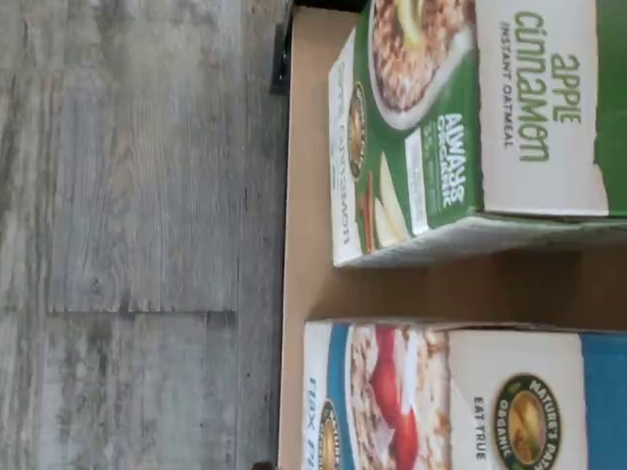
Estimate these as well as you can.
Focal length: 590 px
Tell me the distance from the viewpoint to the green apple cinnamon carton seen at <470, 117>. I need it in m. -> Roughly 0.180 m
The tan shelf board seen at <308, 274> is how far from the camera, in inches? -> Roughly 14.6 in
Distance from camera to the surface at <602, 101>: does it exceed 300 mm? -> No
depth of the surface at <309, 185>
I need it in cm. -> Roughly 37.8 cm
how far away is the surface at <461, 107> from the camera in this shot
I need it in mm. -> Roughly 182 mm
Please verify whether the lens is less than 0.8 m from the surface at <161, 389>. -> Yes
